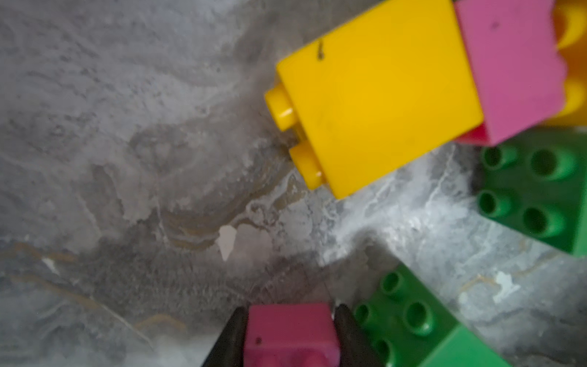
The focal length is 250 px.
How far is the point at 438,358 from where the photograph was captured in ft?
0.244

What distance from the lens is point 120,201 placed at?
0.084 metres

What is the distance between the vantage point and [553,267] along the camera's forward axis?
108 mm

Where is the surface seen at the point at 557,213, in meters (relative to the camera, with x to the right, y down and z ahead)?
(0.076, 0.008, 0.072)

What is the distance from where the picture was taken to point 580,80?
6.3cm

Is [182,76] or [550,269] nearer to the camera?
[182,76]

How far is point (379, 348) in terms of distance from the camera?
0.082 m

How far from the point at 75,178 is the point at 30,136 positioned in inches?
0.68

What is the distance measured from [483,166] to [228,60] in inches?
3.91

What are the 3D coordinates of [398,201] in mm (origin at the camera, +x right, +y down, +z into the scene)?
(40, 6, 94)

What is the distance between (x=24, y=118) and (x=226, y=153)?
0.063m

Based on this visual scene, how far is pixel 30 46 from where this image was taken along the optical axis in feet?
0.235

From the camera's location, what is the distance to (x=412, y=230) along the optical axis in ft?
0.320

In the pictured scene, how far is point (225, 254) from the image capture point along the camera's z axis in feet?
0.302

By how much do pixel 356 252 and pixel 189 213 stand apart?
0.212ft

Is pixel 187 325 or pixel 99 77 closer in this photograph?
pixel 99 77

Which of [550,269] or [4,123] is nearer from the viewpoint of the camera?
[4,123]

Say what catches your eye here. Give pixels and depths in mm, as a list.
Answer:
- single brick [288, 345]: 75 mm
